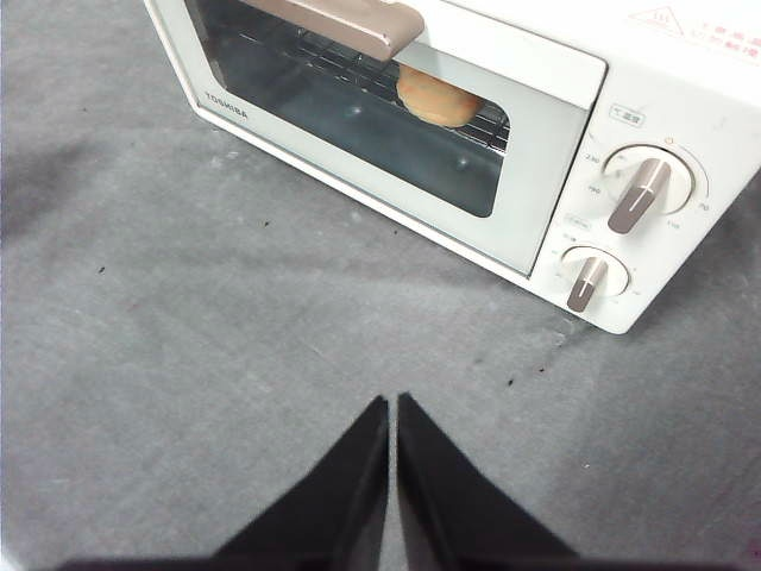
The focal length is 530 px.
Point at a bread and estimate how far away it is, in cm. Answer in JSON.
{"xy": [439, 98], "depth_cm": 31.5}
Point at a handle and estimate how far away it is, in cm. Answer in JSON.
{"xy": [351, 18], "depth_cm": 22.7}
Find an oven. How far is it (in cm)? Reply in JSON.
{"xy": [666, 107], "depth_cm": 20.0}
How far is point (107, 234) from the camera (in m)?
0.41
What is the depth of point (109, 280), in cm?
39.0
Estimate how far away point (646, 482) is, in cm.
31.3
